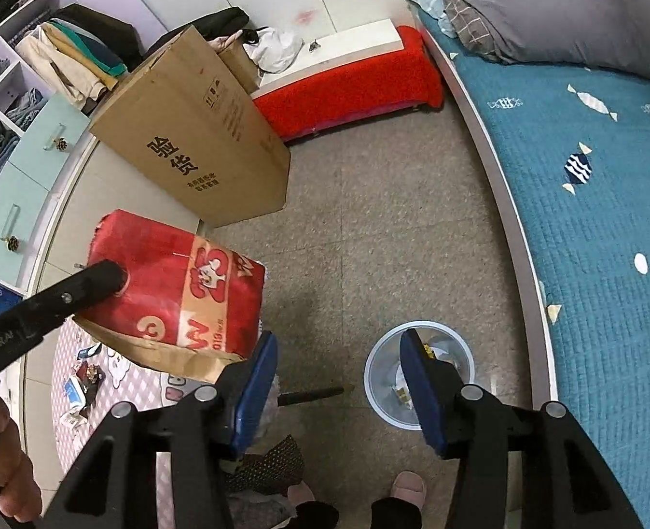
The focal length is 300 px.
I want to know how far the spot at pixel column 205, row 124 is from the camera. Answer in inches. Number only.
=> 33.8
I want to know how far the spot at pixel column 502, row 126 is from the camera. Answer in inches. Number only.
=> 21.7
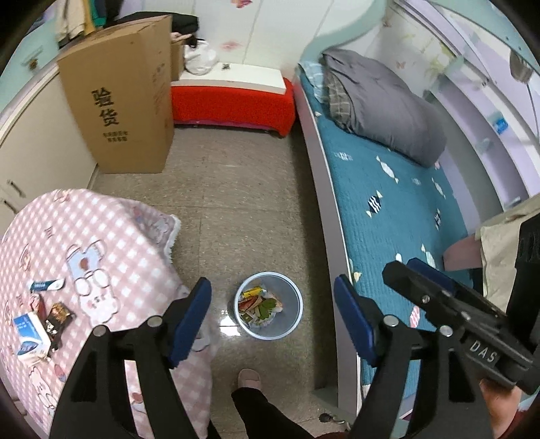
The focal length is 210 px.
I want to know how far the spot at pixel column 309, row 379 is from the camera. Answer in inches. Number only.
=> 32.3
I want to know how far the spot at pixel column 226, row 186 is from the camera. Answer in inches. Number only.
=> 44.7
